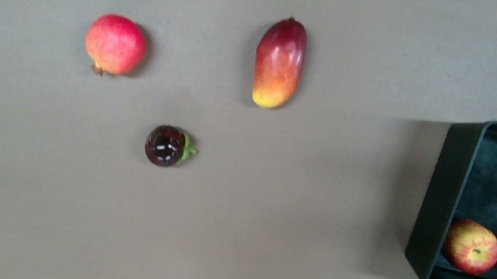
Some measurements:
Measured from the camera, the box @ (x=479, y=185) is 611 millimeters away.
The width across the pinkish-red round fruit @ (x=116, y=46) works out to 81 millimeters.
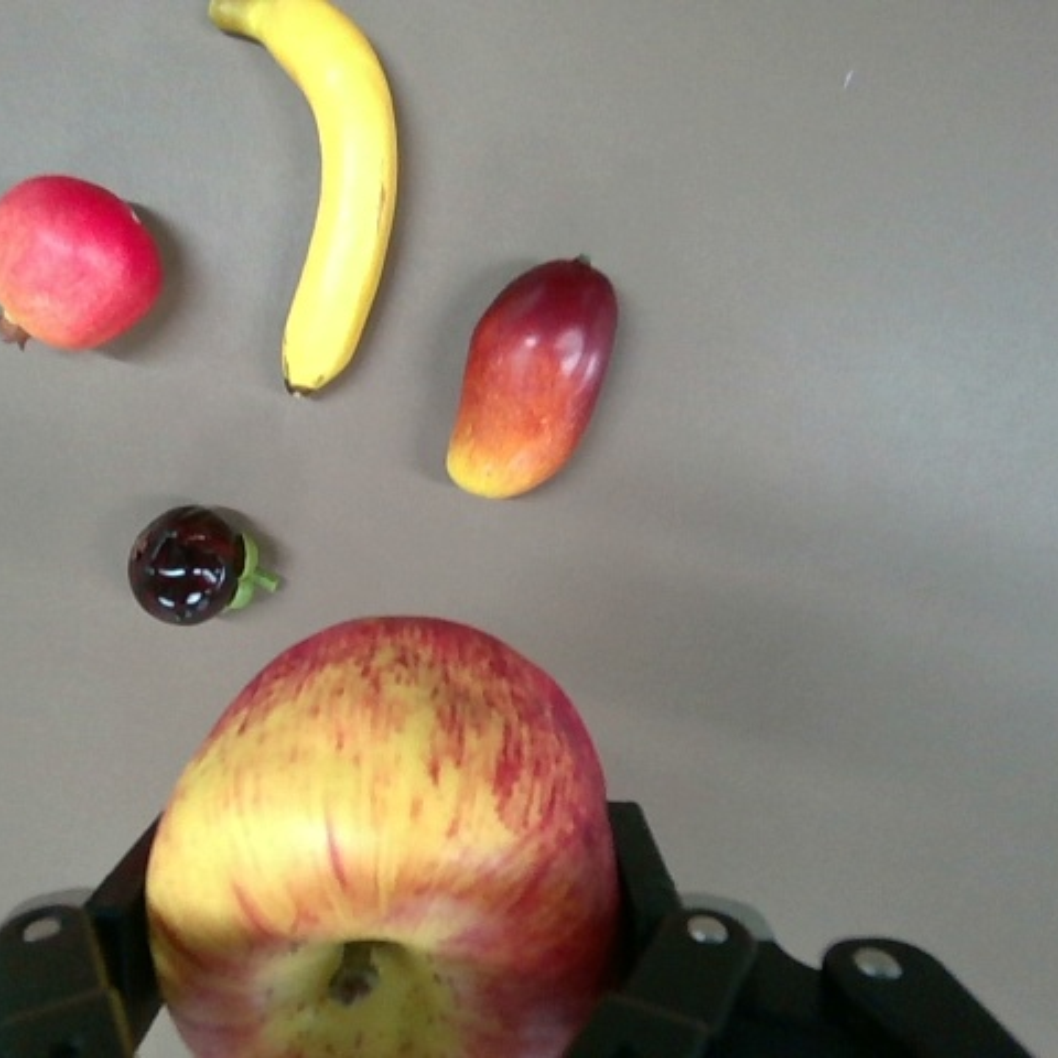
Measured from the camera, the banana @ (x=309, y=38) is 389 millimeters away.
